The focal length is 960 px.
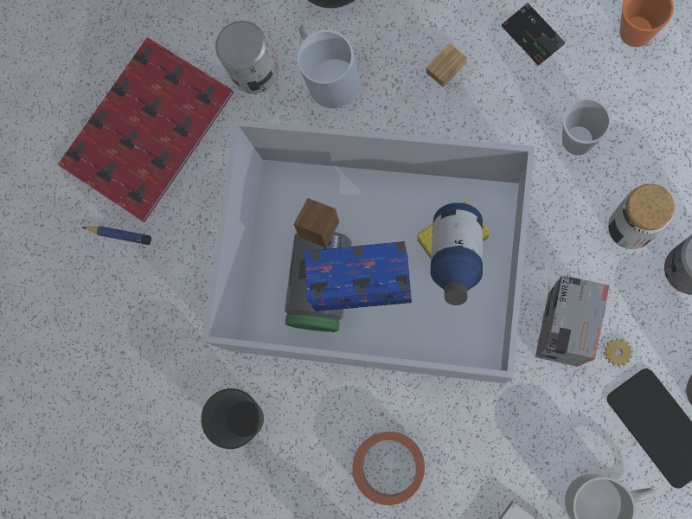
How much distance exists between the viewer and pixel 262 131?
1295 mm

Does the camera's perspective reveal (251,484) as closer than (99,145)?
Yes

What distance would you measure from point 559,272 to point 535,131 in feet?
0.695

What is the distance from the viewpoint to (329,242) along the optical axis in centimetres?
133.4

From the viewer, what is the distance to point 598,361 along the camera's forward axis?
1.350 meters

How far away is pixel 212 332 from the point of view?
49.56 inches

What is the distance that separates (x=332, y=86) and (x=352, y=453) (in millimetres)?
524

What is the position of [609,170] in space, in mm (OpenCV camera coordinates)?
(383, -129, 1394)

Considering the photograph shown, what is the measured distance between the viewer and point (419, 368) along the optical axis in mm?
1228

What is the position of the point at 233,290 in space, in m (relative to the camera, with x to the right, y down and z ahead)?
(-0.159, 0.043, 1.349)

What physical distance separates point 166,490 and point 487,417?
0.473 metres

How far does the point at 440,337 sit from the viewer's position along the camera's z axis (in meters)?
1.376

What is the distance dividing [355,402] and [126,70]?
62.3cm

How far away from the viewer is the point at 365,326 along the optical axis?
4.561 ft

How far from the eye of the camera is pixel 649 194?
48.85 inches

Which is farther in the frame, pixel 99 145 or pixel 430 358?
pixel 99 145

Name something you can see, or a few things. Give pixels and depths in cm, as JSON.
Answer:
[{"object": "bottle", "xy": [457, 250], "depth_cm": 124.6}, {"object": "mug", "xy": [603, 498], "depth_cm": 131.5}, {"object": "box", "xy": [357, 276], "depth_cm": 123.8}, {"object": "book", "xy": [145, 129], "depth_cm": 146.9}]
